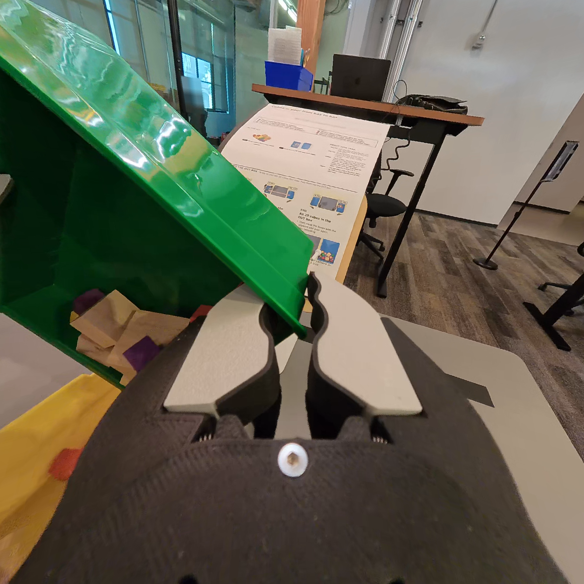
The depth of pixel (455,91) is 327.5 centimeters.
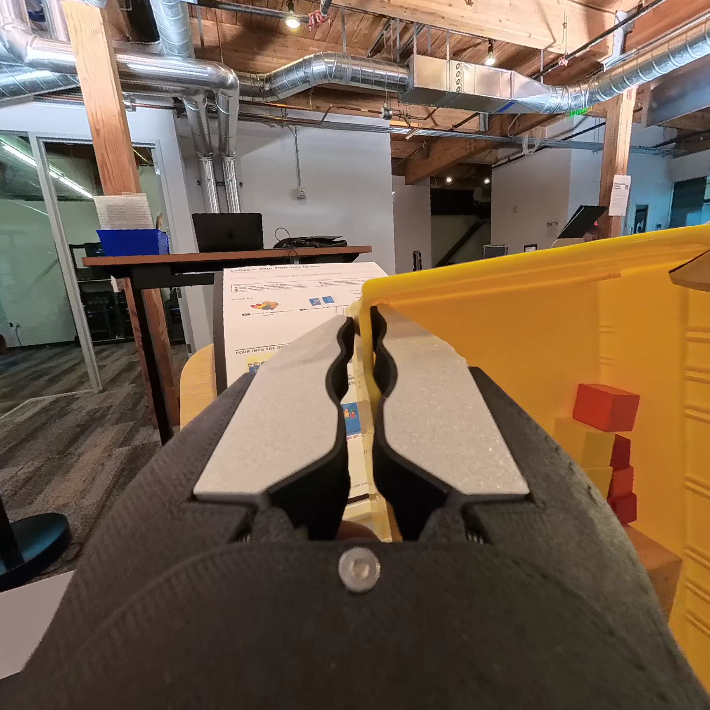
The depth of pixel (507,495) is 6.4 centimeters.
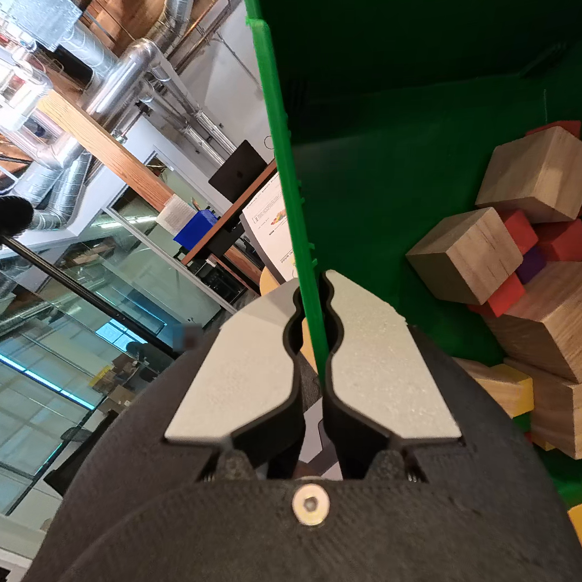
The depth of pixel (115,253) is 429.7 centimeters.
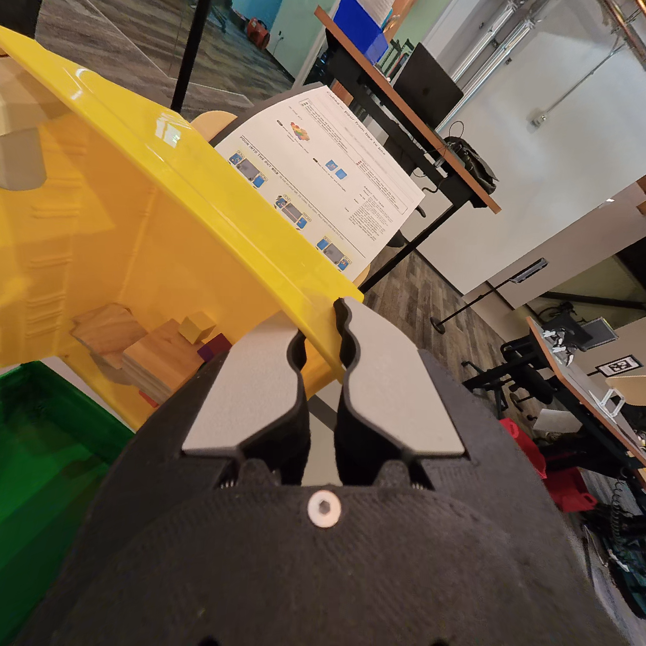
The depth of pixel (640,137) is 310.2 centimeters.
